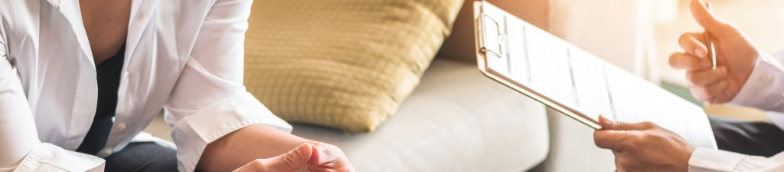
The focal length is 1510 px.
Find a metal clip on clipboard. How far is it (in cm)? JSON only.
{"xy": [491, 36], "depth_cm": 291.2}
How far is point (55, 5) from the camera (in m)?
2.56
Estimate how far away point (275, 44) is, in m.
3.62
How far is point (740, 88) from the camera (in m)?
3.28
